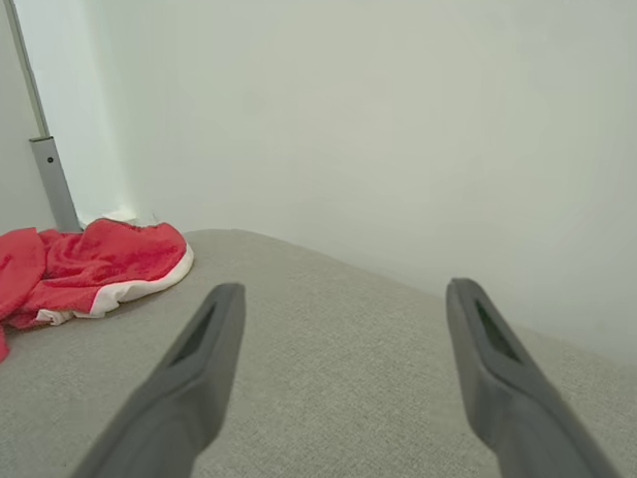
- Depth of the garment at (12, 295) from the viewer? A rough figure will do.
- 416mm.
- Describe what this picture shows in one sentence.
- A crumpled red cloth with white trim lies at the left on a speckled grey surface in front of a pale wall, with two dark gripper fingers in the foreground.
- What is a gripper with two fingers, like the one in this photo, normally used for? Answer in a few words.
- Grasping and picking up objects
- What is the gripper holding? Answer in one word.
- Nothing
